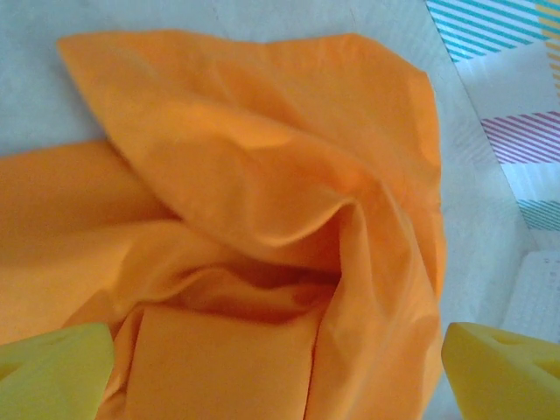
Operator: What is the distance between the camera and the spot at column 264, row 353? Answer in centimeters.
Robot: Roughly 15.5 cm
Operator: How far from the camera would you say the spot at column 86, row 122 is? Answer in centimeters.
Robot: Roughly 15.9 cm
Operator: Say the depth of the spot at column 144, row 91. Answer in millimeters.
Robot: Roughly 138 mm
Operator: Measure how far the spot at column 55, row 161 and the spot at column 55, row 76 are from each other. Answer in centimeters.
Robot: Roughly 3.8 cm
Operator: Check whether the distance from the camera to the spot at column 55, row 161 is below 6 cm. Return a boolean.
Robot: False
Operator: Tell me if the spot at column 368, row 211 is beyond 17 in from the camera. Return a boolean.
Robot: False
